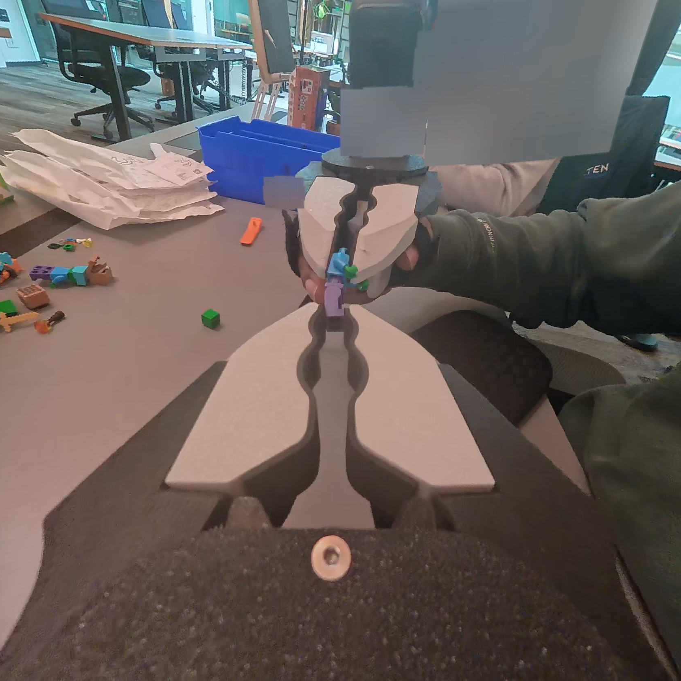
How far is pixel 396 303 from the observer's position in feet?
1.334

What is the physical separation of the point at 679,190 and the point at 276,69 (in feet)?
3.041

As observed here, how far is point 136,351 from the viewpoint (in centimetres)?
28.1

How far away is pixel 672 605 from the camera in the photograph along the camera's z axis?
191mm

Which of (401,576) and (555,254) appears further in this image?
(555,254)

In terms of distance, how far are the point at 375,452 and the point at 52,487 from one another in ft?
0.747

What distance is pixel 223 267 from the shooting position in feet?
1.307

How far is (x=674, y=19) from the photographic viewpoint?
728 millimetres

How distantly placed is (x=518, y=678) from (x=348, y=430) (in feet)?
0.148

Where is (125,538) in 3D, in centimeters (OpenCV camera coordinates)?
(-3.5, 3.3, 5.5)

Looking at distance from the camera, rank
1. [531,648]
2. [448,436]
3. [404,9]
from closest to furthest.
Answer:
[531,648]
[448,436]
[404,9]

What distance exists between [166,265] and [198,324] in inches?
4.53

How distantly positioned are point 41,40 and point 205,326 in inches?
264.14

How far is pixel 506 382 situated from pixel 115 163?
1.736ft

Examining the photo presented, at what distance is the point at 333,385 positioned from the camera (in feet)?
0.960

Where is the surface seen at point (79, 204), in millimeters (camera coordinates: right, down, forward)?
(-314, -164, 386)

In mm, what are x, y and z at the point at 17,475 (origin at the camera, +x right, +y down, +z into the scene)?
(-194, 80, 197)

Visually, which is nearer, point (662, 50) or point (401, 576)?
point (401, 576)

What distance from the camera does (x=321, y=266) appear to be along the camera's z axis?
5.87 inches

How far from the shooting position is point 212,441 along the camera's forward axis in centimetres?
7.1

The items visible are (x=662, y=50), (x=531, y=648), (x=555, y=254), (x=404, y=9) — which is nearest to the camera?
(x=531, y=648)

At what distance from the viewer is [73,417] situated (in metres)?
0.229

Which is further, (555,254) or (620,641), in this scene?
(555,254)
